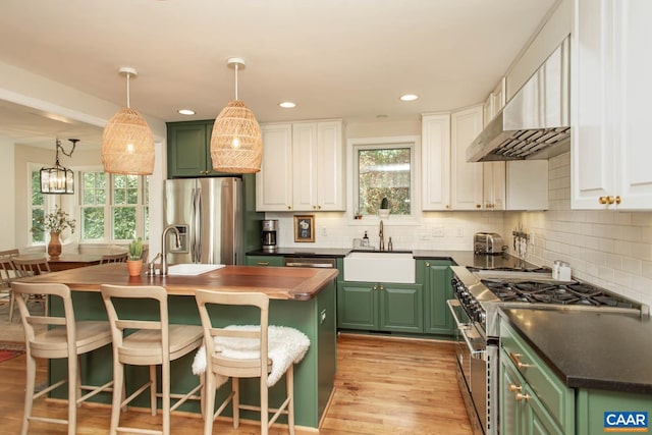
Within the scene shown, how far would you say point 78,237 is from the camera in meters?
6.84

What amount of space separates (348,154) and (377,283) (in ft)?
5.31

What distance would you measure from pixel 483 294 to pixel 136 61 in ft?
8.97

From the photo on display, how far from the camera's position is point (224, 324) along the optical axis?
233 centimetres

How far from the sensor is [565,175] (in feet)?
8.04

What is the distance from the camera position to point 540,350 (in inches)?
48.1

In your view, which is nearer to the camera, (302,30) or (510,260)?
(302,30)

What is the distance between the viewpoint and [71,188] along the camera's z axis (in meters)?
5.48

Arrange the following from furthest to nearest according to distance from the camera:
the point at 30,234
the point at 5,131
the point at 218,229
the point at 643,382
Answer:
the point at 30,234 → the point at 5,131 → the point at 218,229 → the point at 643,382

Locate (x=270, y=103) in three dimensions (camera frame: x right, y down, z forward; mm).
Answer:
(-537, -1104, 3604)

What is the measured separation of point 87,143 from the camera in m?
6.16

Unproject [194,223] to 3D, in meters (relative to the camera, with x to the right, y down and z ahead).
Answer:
(-1.41, 0.07, 3.97)

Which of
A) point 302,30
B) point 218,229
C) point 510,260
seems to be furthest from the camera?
point 218,229

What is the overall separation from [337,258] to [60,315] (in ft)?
7.88

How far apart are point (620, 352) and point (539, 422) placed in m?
0.36

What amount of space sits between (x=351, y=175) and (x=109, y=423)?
3.27 m

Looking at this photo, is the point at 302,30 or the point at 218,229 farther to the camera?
the point at 218,229

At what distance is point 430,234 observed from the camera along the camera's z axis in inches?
170

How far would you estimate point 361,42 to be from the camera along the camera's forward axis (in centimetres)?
235

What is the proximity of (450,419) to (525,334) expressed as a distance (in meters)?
1.33

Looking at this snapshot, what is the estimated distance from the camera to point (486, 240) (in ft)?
12.2

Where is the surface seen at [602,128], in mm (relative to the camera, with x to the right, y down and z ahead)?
(1011, -324, 1361)

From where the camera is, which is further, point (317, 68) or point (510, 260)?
point (510, 260)
